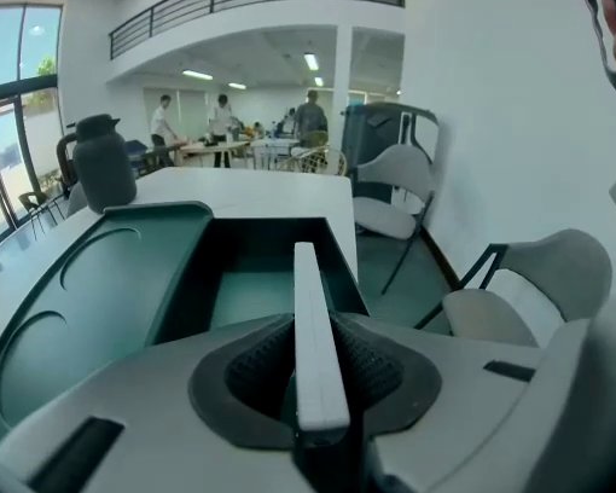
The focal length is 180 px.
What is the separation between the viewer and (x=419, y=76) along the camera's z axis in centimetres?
137.5

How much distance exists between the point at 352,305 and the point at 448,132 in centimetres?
175.7

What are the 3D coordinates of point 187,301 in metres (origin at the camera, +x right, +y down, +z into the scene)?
(-0.091, 0.044, 0.125)

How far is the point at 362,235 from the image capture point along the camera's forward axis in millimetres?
1714

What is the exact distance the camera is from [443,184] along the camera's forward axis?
1.26 metres

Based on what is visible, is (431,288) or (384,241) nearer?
(431,288)

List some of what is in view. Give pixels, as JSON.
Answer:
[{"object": "slim white remote control", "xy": [312, 318]}]

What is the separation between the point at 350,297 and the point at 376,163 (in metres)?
1.16

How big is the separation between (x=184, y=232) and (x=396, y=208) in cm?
122.4

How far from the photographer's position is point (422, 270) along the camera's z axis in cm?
132.9

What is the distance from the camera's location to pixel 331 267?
0.622ft

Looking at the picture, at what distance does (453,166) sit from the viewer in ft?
3.63

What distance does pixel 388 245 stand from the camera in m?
1.58

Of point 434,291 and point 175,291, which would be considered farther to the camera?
point 434,291

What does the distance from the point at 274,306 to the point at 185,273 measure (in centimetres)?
9.0

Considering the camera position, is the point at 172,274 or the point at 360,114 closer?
the point at 172,274

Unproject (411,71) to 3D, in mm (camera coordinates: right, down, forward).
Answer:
(1348, -2187, 1534)

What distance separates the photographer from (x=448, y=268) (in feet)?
3.94
